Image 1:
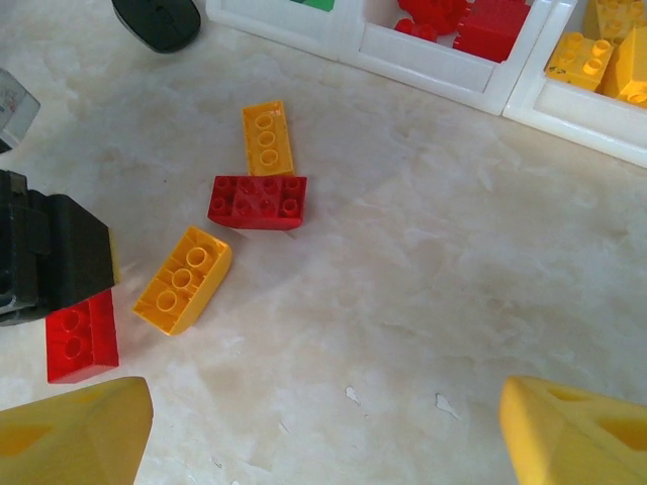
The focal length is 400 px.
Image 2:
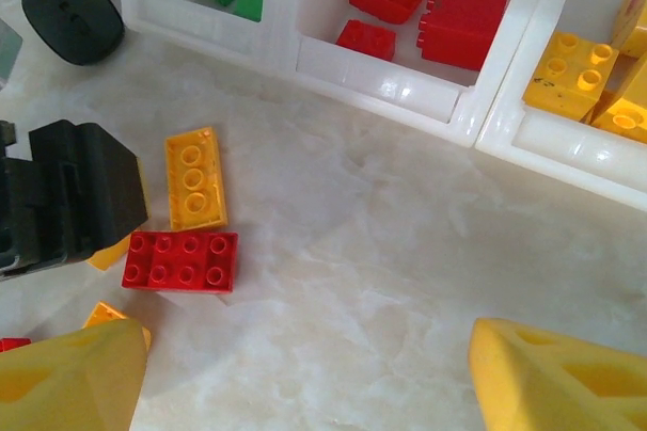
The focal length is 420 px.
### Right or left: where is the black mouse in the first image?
left

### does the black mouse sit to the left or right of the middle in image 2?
left

